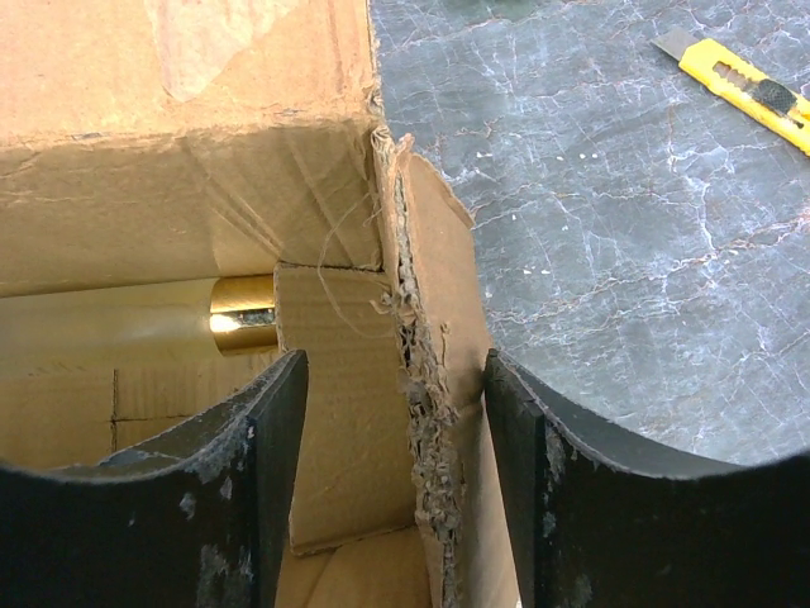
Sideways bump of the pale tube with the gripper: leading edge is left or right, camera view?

Left

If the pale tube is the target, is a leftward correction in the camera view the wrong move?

No

